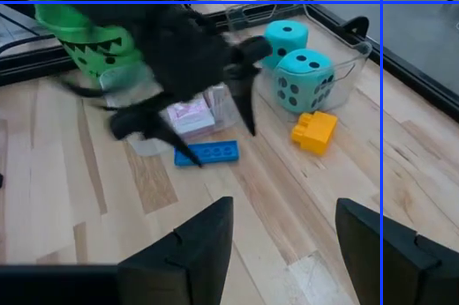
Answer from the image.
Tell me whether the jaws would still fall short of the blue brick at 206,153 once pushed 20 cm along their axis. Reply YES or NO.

YES

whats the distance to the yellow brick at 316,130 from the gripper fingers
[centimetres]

~35.9 cm

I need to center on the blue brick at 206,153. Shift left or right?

left

